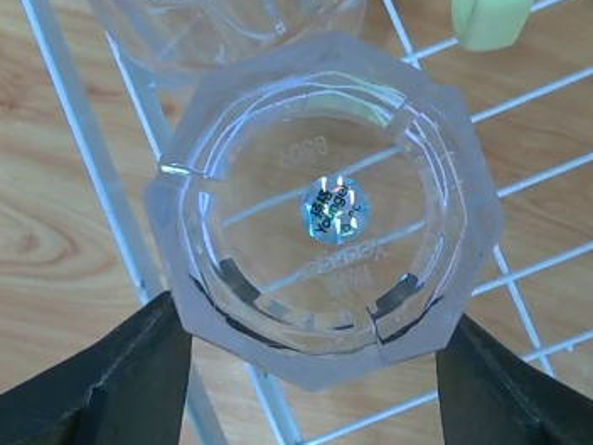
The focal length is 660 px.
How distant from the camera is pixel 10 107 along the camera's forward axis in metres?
0.280

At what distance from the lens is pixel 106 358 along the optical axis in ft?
0.350

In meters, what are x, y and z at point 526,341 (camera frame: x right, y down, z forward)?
(0.090, 0.047, 0.253)

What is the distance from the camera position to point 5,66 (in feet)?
0.920

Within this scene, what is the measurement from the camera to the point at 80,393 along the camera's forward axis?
9.1cm

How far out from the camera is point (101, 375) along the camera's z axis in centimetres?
9.9

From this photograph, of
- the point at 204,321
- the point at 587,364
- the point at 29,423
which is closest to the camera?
the point at 29,423

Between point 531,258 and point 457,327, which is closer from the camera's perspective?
point 457,327

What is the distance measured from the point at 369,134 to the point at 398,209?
15mm

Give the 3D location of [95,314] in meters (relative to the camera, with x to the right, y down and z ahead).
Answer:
(-0.083, 0.038, 0.273)

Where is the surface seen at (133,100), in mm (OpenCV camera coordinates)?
(-66, -49, 270)

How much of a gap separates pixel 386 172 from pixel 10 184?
20.8 centimetres

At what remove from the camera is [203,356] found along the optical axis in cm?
26.8

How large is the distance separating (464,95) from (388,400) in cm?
12.4

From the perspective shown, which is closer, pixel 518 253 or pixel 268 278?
pixel 268 278

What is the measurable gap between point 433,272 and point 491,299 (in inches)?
5.75

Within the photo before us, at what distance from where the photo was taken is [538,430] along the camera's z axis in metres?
0.080

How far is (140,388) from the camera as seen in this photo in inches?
4.06

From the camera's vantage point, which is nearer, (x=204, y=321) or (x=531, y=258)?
(x=204, y=321)

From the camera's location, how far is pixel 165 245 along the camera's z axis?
0.118m

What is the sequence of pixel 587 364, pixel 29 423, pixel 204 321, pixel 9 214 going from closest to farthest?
pixel 29 423, pixel 204 321, pixel 587 364, pixel 9 214

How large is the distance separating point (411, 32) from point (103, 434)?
21.4 cm

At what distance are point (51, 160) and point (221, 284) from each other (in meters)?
0.184
